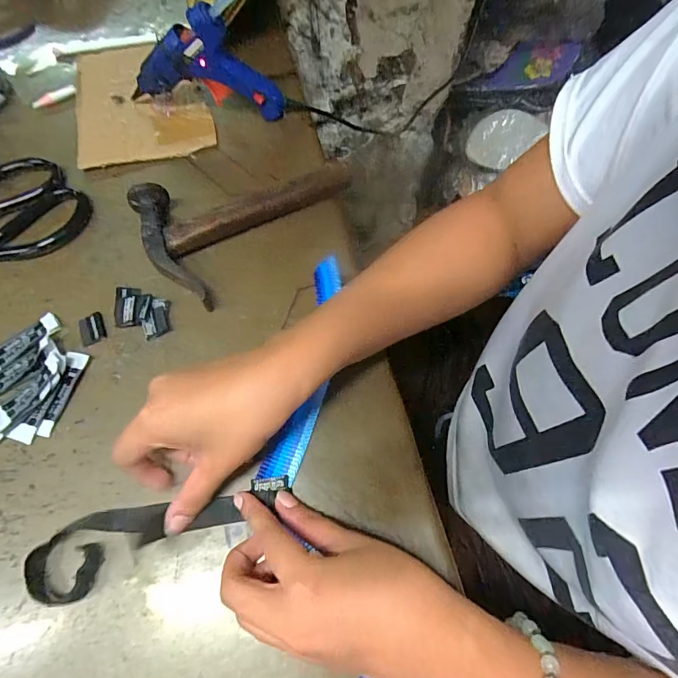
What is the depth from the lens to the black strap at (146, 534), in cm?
26.8
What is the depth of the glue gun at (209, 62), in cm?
38.9
